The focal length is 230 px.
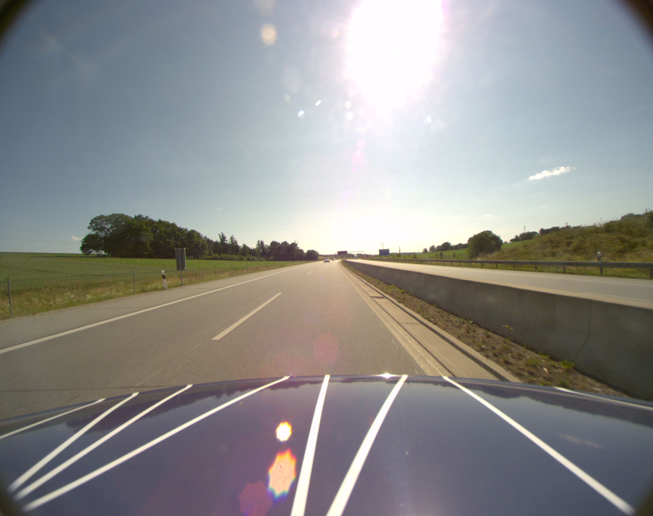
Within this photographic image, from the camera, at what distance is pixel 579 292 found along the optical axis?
27.5 ft

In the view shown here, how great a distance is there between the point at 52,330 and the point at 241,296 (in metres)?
5.46

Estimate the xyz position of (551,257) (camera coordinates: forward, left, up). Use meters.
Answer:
(20.64, -20.15, 0.28)

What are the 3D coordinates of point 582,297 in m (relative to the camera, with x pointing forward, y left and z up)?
(7.44, -8.26, -1.18)

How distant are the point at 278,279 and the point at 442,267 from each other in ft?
60.4

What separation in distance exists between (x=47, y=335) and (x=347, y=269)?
2644cm

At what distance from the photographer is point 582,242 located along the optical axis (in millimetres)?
19563

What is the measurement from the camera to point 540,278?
13.1 m

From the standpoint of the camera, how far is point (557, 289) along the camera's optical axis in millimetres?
9088

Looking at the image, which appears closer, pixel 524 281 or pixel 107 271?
pixel 524 281

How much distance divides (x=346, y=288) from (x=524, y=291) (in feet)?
24.3

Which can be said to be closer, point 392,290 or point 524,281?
point 392,290

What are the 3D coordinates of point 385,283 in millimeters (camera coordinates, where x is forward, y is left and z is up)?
(12304, -3086, -1249)

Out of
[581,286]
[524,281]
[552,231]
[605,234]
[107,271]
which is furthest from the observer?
[107,271]

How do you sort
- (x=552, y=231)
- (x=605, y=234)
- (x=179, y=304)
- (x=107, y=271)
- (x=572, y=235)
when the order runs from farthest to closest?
(x=107, y=271)
(x=552, y=231)
(x=572, y=235)
(x=605, y=234)
(x=179, y=304)

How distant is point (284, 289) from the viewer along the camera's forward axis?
490 inches

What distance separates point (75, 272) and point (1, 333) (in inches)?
1797

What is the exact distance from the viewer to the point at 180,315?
7.09 metres

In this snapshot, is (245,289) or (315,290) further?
(245,289)

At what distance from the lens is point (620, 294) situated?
7800 millimetres

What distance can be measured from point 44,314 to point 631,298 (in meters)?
20.3

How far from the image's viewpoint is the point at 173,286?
50.8 ft

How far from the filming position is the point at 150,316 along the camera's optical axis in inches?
280
